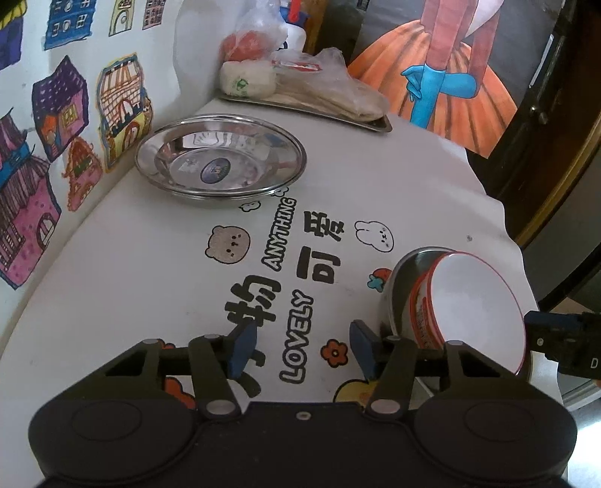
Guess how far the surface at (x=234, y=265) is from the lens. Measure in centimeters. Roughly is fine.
20 cm
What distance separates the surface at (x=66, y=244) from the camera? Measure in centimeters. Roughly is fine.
17 cm
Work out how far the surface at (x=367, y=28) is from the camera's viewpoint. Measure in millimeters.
586 mm
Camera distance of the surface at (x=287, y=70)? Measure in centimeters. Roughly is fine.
37 cm
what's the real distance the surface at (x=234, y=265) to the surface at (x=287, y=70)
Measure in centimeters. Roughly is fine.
34 cm
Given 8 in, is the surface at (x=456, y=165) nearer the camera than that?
no
